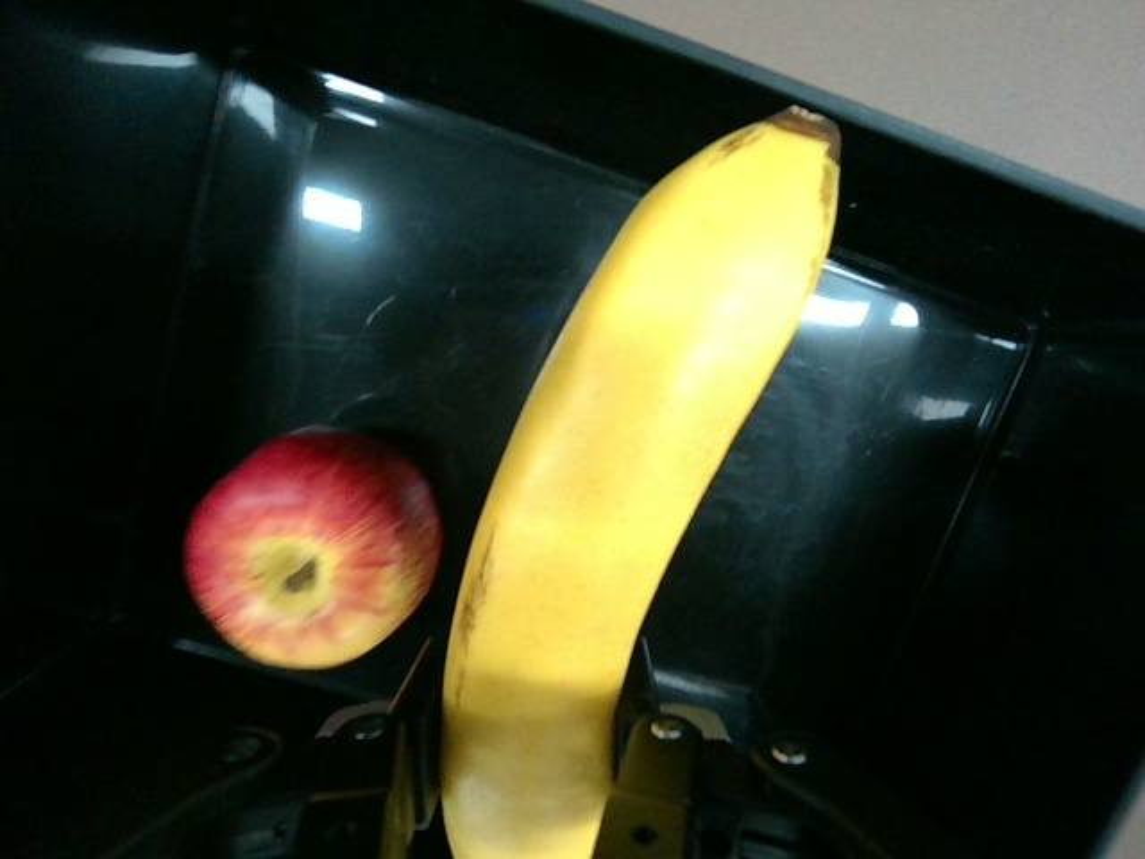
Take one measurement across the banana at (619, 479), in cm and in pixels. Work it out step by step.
Actual size ≈ 3.3 cm
Endpoints: (511, 438), (696, 509)
Size in pixels = √((696 − 511)² + (509 − 438)²) = 198 px
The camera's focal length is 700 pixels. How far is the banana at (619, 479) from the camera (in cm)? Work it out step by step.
Distance from the camera = focal length × actual size / size in pixels = 700 × 3.3 / 198 = 11.7 cm
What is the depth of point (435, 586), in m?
0.265
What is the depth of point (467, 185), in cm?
23.8
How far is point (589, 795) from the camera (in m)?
0.119
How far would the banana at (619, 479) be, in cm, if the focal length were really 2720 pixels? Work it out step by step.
Distance from the camera = focal length × actual size / size in pixels = 2720 × 3.3 / 198 = 45.3 cm
